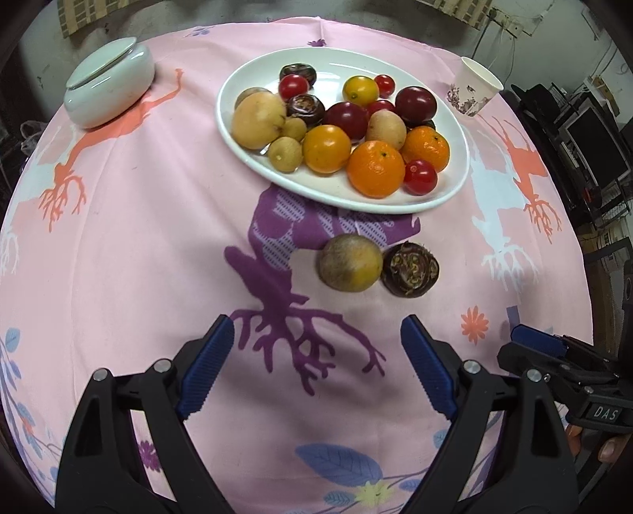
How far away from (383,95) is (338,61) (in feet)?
0.255

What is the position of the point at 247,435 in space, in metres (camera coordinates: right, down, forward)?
(-0.046, 0.123, 0.124)

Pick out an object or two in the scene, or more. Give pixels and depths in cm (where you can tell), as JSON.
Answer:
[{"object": "yellow-brown round fruit", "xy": [350, 261], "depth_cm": 14.8}, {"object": "dark water chestnut", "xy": [410, 270]}, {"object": "white oval plate", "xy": [245, 154], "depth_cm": 15.2}, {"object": "paper cup", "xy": [474, 87], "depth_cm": 21.4}, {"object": "white lidded bowl", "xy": [108, 80]}, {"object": "pink patterned cloth", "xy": [158, 237], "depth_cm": 15.7}]

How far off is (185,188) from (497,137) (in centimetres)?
42.0

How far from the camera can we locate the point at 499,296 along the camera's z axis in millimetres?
186

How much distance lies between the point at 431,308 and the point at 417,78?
1.130 ft

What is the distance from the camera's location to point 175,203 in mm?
166

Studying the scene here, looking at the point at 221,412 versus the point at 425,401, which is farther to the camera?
the point at 425,401

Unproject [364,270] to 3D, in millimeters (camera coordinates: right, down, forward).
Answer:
(30, 11, 148)

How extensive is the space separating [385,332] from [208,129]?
23.5 centimetres

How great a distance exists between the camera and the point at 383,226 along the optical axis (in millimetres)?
188

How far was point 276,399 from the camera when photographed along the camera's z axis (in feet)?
0.447

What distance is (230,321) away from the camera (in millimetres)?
108

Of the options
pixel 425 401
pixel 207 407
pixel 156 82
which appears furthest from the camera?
pixel 156 82

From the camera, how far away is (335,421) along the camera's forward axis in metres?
0.136

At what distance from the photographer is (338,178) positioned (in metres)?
0.190

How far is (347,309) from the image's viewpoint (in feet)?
0.535

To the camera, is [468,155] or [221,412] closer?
[221,412]
